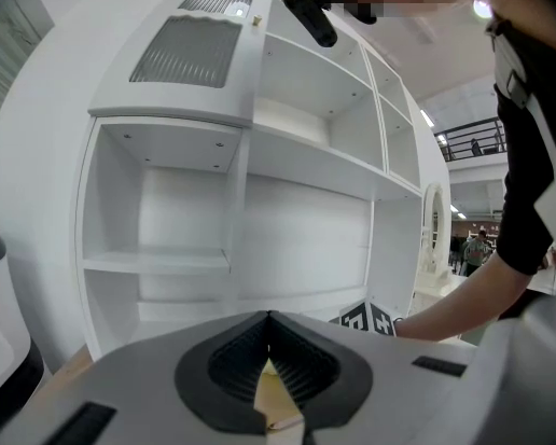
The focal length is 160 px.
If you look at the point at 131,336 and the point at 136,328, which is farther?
the point at 136,328

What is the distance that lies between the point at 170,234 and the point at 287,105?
627 mm

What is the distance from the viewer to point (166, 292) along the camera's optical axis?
40.9 cm

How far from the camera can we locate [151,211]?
0.399 metres

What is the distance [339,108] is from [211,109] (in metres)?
0.552

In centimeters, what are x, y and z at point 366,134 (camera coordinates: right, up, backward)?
(29.6, 29.4, -47.7)

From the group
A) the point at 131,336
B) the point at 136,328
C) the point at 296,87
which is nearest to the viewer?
the point at 131,336

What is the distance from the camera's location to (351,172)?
0.437 m

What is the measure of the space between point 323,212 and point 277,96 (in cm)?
48.1

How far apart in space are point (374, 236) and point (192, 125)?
0.839 m

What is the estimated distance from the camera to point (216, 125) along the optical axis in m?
0.244

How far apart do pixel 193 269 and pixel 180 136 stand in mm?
242

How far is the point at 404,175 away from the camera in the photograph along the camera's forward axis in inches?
23.76

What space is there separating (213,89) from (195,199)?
1.023 feet

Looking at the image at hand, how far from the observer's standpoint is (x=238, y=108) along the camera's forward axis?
0.243 m

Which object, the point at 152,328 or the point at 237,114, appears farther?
the point at 152,328

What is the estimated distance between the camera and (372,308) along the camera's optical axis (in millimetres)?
201

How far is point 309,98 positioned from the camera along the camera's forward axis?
52.7 centimetres

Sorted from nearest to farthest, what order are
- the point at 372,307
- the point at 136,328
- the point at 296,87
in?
1. the point at 372,307
2. the point at 136,328
3. the point at 296,87

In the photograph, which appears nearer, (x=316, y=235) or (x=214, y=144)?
(x=214, y=144)

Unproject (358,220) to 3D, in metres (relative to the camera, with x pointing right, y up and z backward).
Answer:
(0.381, 0.013, -0.740)

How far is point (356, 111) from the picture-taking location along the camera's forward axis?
511mm

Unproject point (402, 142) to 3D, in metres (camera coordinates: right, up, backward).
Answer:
(0.555, 0.359, -0.602)
